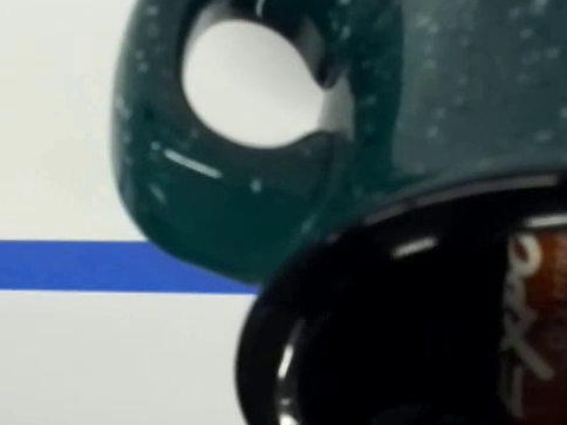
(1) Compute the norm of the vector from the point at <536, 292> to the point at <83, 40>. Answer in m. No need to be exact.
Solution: 0.13 metres.
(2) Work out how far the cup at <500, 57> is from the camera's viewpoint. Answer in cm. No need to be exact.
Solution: 11 centimetres.
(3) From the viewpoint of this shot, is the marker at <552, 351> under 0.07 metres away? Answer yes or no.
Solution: No.
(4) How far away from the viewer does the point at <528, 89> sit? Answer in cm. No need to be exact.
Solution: 11 centimetres.
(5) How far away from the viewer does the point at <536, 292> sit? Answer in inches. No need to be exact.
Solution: 5 inches.
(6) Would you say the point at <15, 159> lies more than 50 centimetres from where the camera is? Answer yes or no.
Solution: No.
